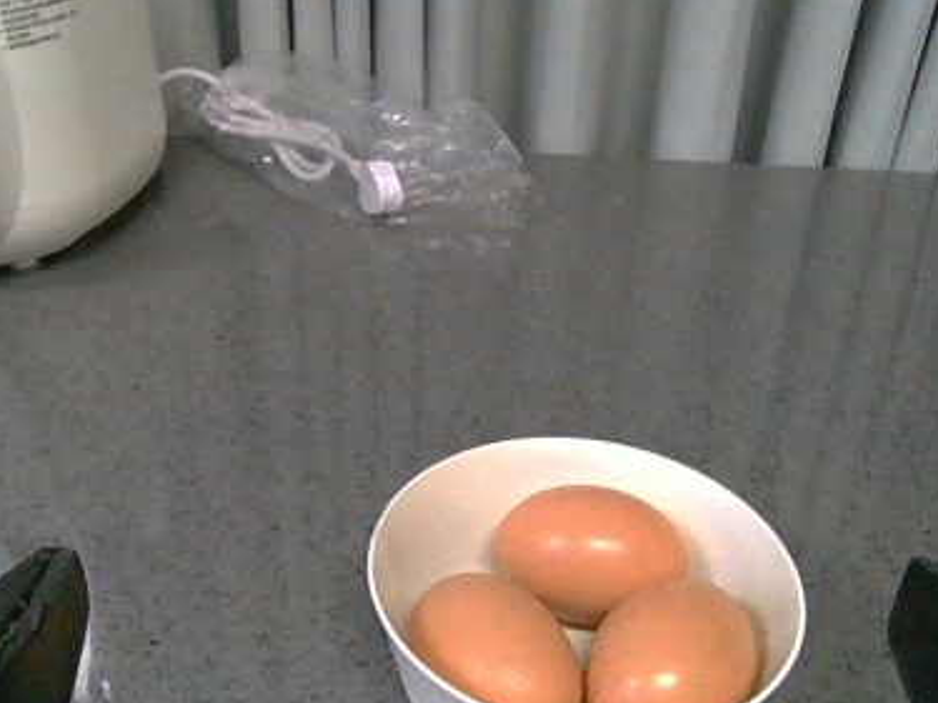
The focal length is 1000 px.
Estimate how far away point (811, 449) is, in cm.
39.8
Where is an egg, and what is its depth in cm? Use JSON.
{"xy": [476, 631], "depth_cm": 25.7}
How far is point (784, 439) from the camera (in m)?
0.403
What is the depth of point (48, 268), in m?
0.527
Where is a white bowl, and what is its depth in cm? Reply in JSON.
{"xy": [431, 536], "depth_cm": 30.1}
